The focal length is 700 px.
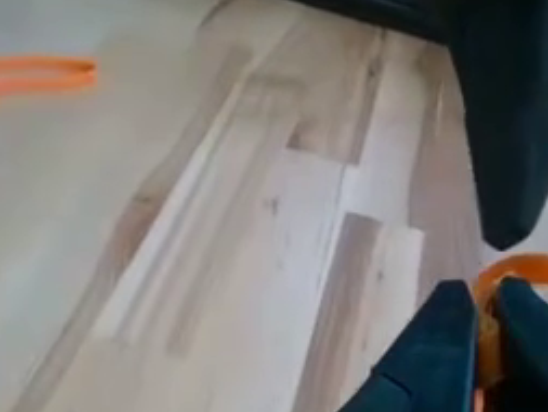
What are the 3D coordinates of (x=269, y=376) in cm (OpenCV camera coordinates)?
(0.0, 7.1, 30.1)

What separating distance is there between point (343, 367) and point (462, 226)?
0.123 metres

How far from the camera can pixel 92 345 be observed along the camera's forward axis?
0.997 ft

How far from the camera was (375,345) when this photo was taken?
1.042 feet

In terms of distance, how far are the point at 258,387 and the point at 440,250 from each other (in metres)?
0.128

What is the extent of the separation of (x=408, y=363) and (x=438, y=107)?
1.373 feet

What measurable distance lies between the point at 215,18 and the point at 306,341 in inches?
11.12

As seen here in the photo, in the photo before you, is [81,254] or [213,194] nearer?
[81,254]

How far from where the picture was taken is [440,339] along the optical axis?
0.261 ft

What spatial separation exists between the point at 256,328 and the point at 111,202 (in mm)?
100

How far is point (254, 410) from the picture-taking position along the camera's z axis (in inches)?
11.37

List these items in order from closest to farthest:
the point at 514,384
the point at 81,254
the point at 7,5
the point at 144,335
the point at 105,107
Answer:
the point at 514,384 → the point at 144,335 → the point at 81,254 → the point at 105,107 → the point at 7,5

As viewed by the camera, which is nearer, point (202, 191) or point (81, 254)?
point (81, 254)

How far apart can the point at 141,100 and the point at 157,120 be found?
0.020m

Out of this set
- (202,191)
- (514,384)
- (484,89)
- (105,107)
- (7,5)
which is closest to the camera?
(514,384)

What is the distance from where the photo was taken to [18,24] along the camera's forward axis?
1.542ft

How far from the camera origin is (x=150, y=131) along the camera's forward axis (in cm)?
41.1

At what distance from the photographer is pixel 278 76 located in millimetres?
469

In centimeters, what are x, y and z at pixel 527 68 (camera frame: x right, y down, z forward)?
(4.7, -2.6, 12.5)

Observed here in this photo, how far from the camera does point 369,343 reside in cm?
31.9

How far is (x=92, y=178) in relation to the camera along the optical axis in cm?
37.6

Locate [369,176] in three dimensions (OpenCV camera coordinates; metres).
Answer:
(0.056, -0.017, 0.406)

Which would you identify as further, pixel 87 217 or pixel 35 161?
pixel 35 161
